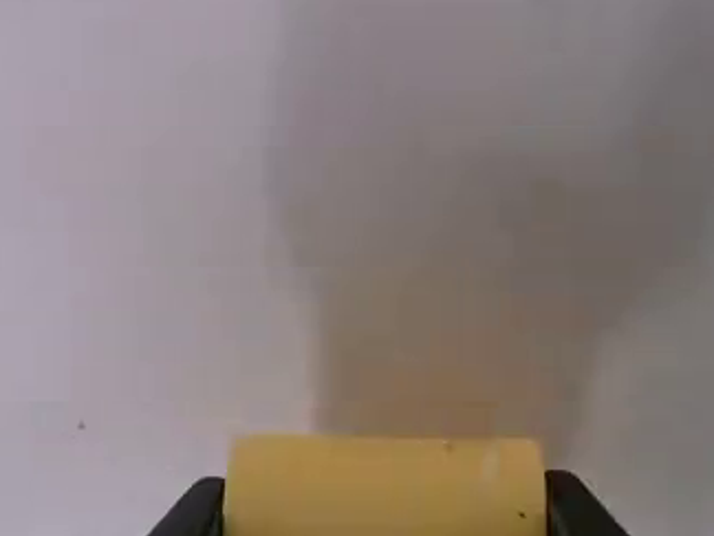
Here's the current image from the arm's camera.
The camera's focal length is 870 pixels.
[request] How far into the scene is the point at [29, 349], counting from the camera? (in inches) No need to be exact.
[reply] 5 in.
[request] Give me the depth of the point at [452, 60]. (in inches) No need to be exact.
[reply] 4 in.
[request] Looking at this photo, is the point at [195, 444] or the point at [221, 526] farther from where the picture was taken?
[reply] The point at [195, 444].
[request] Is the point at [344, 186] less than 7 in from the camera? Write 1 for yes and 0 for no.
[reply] 1
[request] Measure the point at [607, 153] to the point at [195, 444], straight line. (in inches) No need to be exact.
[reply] 3 in.
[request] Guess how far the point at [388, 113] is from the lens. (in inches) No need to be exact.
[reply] 4 in.
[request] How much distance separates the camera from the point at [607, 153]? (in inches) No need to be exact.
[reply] 4 in.
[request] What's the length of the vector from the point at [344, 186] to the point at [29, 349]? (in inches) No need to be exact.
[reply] 2 in.
